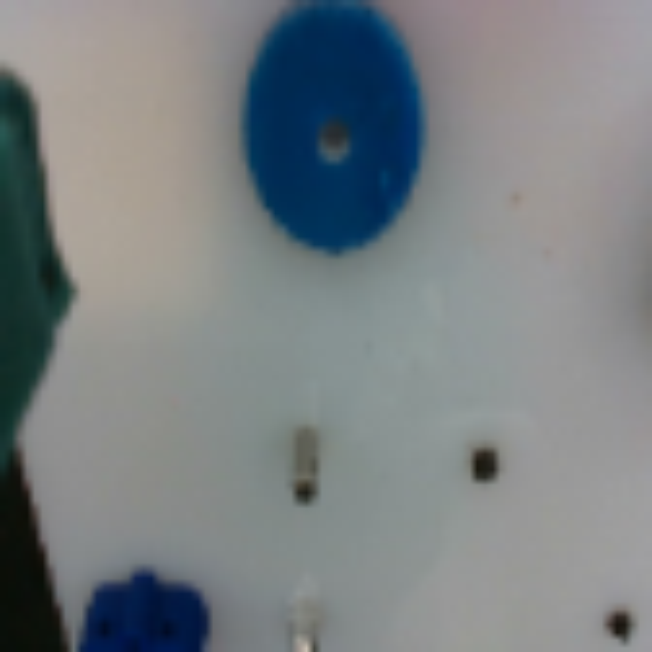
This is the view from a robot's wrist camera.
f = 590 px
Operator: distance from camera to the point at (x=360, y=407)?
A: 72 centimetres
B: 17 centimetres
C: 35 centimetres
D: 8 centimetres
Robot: C
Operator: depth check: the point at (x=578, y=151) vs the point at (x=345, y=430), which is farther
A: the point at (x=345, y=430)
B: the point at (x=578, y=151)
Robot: A
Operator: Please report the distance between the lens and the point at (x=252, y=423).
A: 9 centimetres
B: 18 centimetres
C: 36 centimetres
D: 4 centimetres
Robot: C
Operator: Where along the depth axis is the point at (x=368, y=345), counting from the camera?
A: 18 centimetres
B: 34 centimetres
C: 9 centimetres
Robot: B
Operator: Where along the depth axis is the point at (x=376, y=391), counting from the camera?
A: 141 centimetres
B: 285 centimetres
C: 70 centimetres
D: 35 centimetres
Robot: D
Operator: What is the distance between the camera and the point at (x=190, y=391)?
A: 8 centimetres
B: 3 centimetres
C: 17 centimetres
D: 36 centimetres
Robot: D
